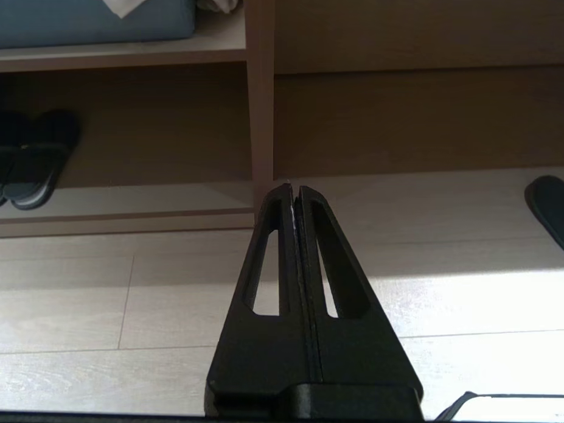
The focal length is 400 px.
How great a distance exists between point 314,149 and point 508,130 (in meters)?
0.50

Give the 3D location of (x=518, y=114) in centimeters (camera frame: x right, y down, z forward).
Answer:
(62.0, -25.5, 107.4)

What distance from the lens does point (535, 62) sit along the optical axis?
118.0 cm

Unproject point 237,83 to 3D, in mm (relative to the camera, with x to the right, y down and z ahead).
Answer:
(-114, -327, 1006)

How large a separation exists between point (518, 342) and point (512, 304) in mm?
75

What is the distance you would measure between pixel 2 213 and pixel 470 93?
1194 mm

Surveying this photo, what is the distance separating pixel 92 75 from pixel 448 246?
968 millimetres

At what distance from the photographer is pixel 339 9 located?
1.02m

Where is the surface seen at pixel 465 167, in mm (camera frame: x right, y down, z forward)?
(439, -107, 972)

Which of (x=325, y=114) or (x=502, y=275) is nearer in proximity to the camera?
(x=502, y=275)

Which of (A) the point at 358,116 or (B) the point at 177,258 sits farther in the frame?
(A) the point at 358,116

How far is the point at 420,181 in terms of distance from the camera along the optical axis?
946 mm

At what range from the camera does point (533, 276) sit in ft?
2.66

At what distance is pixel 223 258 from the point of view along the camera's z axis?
32.27 inches

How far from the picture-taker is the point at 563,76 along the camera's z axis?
45.75 inches

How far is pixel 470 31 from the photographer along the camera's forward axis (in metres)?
1.09

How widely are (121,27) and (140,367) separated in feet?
1.81

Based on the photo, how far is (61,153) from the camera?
84.6 centimetres

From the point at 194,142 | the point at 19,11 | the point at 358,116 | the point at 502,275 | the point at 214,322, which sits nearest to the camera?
the point at 19,11

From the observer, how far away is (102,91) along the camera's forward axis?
3.262 feet

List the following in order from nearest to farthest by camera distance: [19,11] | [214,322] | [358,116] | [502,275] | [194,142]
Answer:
[19,11] < [214,322] < [502,275] < [194,142] < [358,116]

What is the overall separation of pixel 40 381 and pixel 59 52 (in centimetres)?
55.3

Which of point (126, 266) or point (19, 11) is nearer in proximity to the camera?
point (19, 11)
